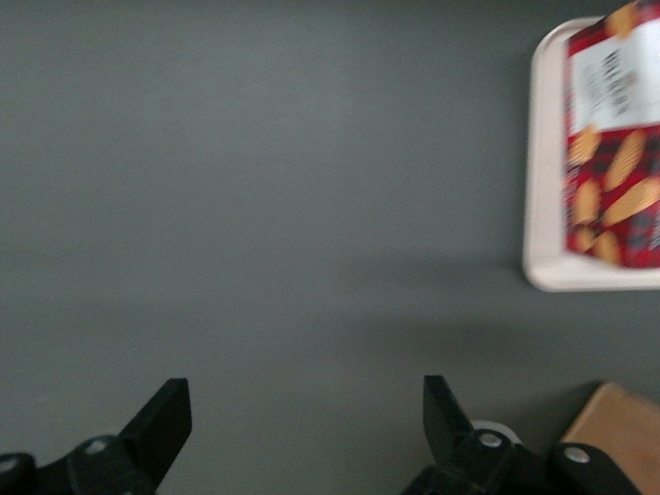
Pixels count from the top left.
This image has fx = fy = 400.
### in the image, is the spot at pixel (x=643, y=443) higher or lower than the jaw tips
lower

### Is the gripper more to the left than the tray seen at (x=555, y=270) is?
yes

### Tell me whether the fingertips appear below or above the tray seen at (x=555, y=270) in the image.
below

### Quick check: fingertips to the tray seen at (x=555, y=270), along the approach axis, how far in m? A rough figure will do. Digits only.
0.27

